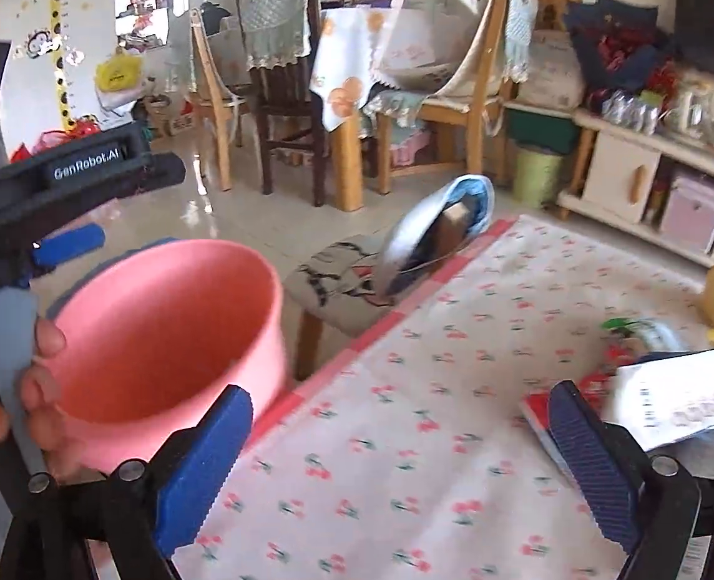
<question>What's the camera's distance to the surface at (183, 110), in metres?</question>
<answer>roughly 3.034 metres</answer>
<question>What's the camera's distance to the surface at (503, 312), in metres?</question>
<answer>roughly 0.312 metres</answer>
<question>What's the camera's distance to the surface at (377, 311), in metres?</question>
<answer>roughly 0.605 metres</answer>
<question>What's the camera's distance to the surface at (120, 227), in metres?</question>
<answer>roughly 1.643 metres</answer>
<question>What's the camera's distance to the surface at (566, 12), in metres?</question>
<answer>roughly 0.982 metres</answer>
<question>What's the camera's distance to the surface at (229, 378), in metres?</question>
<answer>roughly 0.202 metres</answer>
